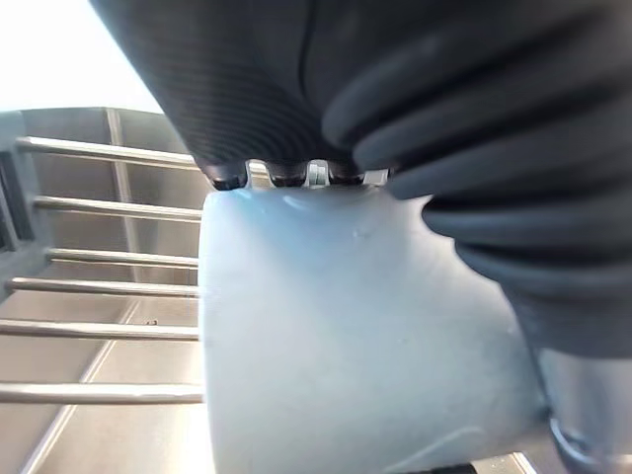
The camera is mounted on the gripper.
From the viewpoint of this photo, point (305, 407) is 7.2cm away.
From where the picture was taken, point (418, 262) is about 8.8cm away.
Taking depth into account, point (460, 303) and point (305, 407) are 4.9cm apart.
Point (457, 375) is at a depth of 7.7cm.
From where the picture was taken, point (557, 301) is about 6.1cm away.
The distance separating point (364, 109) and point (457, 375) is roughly 6.8cm.
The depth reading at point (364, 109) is 5.7cm.
